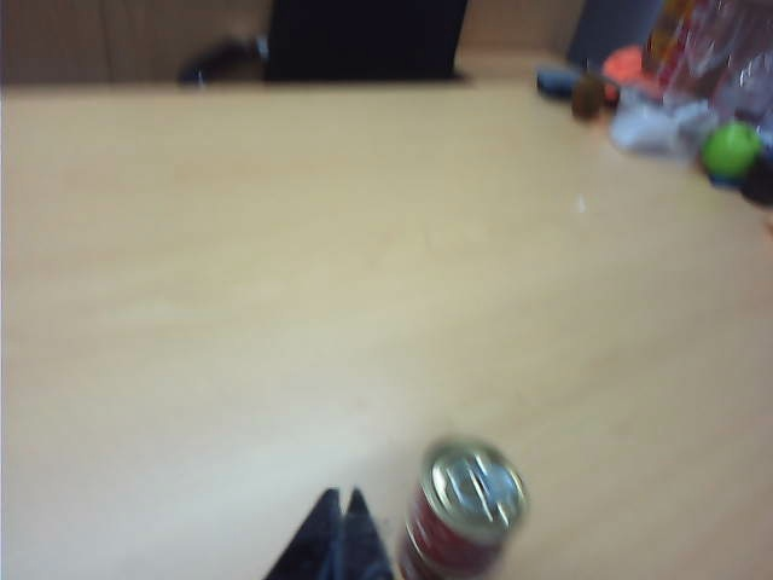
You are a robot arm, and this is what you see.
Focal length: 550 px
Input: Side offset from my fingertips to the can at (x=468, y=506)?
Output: I need to move sideways to line up with the can at (x=468, y=506), and the move is 0.043 m right.
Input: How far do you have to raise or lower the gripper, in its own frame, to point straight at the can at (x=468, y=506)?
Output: For the arm to point straight at the can at (x=468, y=506), its up/down shift in the gripper's own frame is 0.145 m down.
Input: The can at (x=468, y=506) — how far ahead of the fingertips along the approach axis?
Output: The forward offset of the can at (x=468, y=506) from the gripper's fingertips along the approach axis is 0.122 m.
